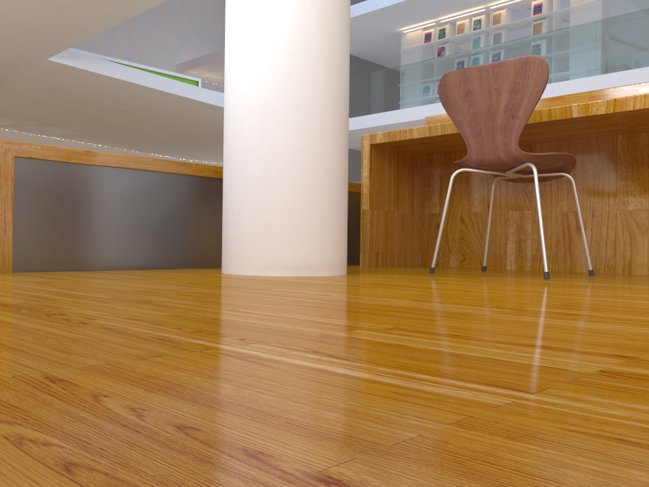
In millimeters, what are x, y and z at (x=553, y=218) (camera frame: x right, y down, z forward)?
(980, -108, 2716)

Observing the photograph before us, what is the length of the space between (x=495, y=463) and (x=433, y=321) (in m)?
0.55

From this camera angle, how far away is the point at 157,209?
232 cm

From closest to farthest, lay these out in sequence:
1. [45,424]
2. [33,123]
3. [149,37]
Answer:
[45,424] < [33,123] < [149,37]

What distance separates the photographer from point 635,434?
343mm

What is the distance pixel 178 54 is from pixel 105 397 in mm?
15795

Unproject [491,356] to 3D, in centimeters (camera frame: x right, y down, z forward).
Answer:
(15, 10, 58)

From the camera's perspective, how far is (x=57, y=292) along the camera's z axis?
1.20 m

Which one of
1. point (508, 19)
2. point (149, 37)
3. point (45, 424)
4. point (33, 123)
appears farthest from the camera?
point (149, 37)

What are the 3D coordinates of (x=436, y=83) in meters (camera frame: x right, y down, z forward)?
(1.79, -2.56, 10.11)

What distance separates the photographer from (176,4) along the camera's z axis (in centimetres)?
1505

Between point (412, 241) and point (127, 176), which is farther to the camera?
point (412, 241)

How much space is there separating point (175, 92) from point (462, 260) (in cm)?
762

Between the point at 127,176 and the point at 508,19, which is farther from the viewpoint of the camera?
the point at 508,19

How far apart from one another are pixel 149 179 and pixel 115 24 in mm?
5802

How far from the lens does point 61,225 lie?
2.06m

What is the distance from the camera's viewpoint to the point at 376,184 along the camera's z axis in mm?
2867

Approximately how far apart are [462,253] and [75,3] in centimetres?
558

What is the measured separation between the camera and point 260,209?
1.96 m

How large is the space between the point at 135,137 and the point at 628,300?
41.7ft

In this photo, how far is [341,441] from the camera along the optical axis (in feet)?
1.05

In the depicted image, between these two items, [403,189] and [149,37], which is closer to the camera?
[403,189]

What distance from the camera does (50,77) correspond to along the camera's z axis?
9.06 metres
